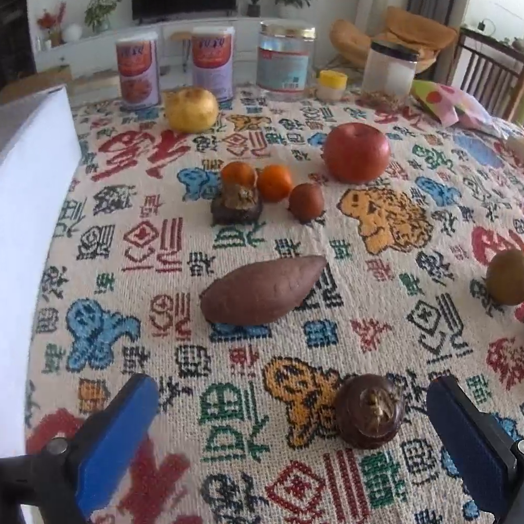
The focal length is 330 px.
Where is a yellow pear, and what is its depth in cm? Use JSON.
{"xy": [190, 110], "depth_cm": 32.4}
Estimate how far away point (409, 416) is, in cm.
17.9
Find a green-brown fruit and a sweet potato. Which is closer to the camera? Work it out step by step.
Green-brown fruit: pixel (512, 276), depth ≈ 21.6 cm
Sweet potato: pixel (260, 291), depth ≈ 18.9 cm
Depths: 18.9 < 21.6
Closer to the camera: sweet potato
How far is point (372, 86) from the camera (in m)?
0.458
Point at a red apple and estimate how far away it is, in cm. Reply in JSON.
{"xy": [356, 152], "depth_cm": 28.1}
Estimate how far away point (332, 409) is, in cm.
17.9
